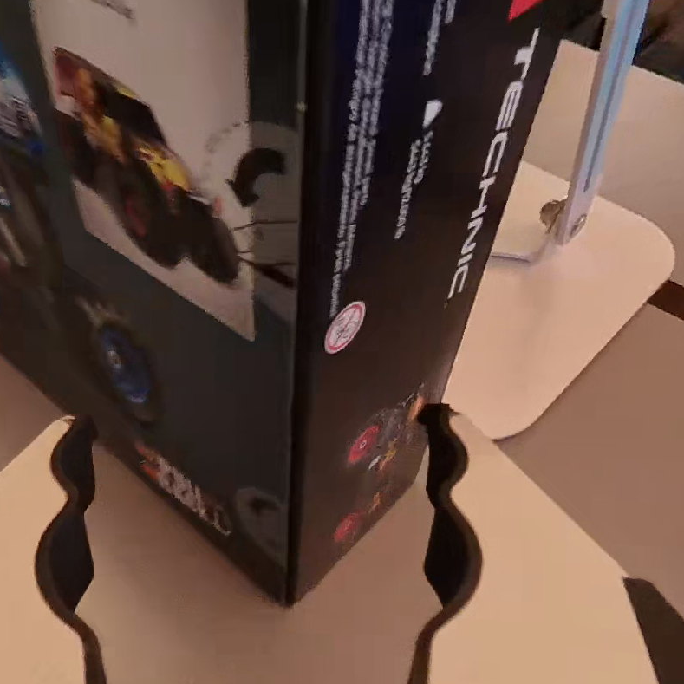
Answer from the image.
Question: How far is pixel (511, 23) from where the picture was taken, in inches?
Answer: 5 inches.

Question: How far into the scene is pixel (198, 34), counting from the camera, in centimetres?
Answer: 11 centimetres.

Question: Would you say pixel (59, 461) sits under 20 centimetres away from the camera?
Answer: Yes.

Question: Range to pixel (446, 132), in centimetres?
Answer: 13 centimetres.

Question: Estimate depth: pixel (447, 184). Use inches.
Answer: 6 inches.

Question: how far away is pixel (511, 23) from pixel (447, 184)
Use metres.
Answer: 0.03 metres.

